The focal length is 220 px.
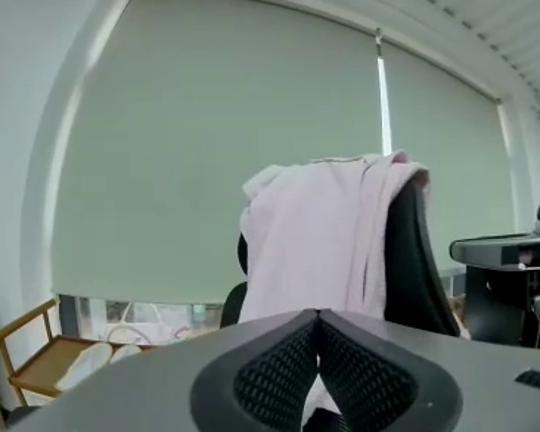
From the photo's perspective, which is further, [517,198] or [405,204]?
[517,198]

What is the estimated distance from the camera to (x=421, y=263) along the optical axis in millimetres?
135

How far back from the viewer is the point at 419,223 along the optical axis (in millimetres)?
147

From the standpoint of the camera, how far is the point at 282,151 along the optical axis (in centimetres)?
112.4

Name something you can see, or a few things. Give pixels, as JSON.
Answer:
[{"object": "pink garment", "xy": [317, 241]}]

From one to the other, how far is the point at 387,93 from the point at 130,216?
5.533ft

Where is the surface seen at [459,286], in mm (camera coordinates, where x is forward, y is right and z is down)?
(1304, 1429, 588)

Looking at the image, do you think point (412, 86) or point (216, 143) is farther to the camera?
point (412, 86)

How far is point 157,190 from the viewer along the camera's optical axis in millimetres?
1021

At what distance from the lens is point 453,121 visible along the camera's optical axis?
1361mm

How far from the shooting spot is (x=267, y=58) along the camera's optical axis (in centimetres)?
113.3

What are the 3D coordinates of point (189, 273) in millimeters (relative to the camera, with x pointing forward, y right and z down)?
(1031, -376, 266)

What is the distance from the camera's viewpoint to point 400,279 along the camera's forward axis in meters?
0.148

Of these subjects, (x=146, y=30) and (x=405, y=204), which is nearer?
(x=405, y=204)

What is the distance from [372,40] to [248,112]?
46.11 inches

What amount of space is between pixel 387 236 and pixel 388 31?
6.361ft

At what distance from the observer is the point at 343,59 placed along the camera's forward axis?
1212 millimetres

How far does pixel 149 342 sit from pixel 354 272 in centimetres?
90.8
